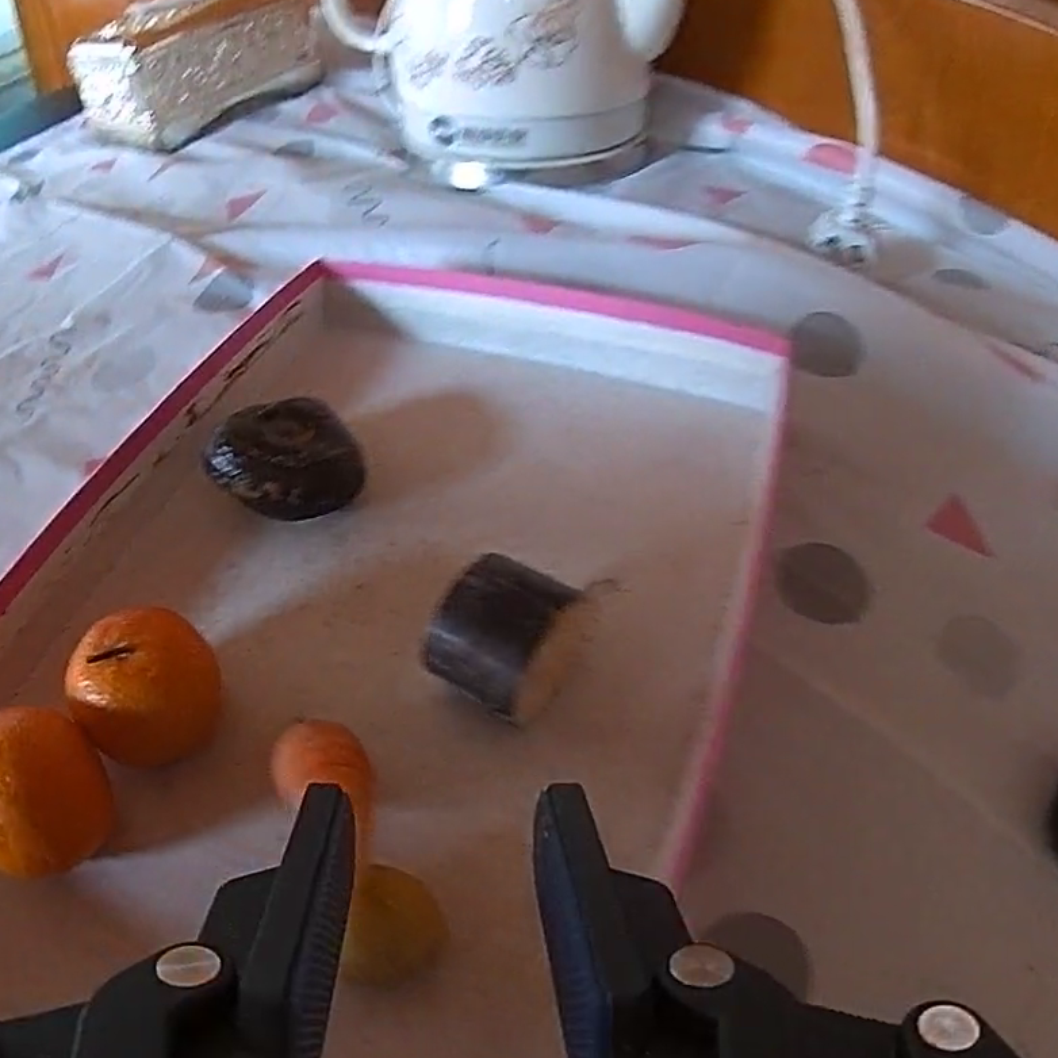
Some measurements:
Operator: width check, the dark round fruit at 291,463 vs 1.3 inches: is it wider
Robot: Yes.
Operator: Let me know the depth of the silver tissue box. In inches, please. Reply in plain English.
Robot: The distance between the lens and the silver tissue box is 19.4 inches.
Operator: If I'm looking through this camera, how far away is the small yellow fruit at 395,927 (inches)? Reply in plain English.
Robot: The small yellow fruit at 395,927 has a depth from the camera of 6.1 inches.
